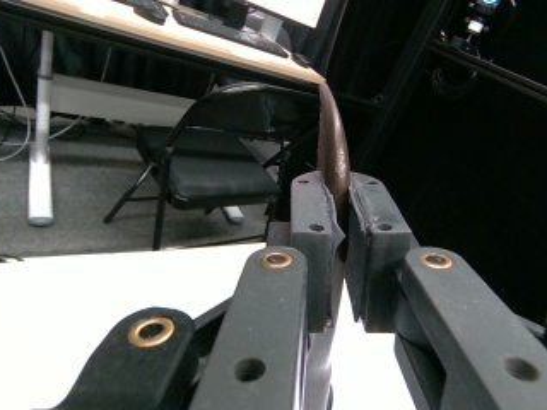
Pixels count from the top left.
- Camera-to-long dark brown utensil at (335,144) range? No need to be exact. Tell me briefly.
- Maybe 108 mm.
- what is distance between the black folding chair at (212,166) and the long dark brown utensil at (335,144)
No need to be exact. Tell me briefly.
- Approximately 1110 mm.
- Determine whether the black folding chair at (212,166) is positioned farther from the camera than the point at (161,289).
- Yes.
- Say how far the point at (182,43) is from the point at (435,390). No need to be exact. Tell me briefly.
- Best guess: 1122 mm.
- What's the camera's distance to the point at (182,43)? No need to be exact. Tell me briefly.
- 1041 mm from the camera.
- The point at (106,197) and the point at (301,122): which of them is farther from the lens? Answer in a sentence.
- That's the point at (106,197).
